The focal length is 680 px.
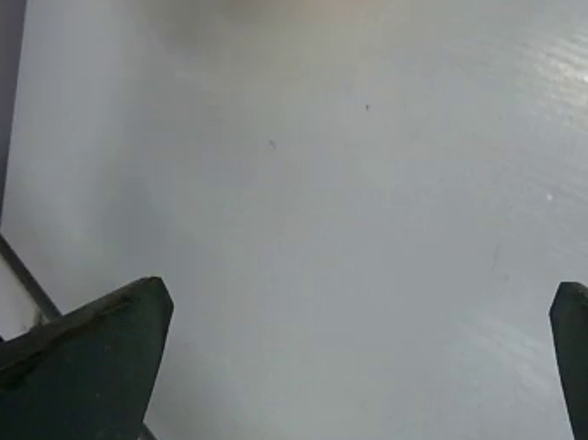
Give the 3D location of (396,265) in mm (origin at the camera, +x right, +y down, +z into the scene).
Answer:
(48, 21, 311)

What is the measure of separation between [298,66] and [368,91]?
0.191 feet

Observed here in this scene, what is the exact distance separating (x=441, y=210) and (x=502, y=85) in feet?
0.197

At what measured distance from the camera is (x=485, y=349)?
0.890ft

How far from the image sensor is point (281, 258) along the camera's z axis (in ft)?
1.245

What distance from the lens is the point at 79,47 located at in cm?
59.6

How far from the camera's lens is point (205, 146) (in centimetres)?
44.0

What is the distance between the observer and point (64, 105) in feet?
2.044

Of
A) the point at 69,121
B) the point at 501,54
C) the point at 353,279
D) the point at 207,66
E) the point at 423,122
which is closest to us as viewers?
the point at 501,54

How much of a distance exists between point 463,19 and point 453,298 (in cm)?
11.9

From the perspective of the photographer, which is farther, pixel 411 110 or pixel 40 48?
pixel 40 48

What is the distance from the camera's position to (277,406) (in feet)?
1.262

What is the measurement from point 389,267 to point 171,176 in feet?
0.696

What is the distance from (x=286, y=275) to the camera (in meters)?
0.377

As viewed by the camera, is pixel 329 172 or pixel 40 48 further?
pixel 40 48

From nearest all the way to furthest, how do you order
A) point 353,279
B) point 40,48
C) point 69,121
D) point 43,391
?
point 43,391 < point 353,279 < point 69,121 < point 40,48

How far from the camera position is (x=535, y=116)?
9.89 inches

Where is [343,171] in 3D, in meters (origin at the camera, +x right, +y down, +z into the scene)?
(0.025, -0.025, 0.339)

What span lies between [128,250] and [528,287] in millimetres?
350

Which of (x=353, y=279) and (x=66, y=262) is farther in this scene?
(x=66, y=262)

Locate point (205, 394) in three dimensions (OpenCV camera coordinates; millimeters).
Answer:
(-56, 112, 446)

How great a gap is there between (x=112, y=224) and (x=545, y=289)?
15.08 inches

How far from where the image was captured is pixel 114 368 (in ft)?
0.416
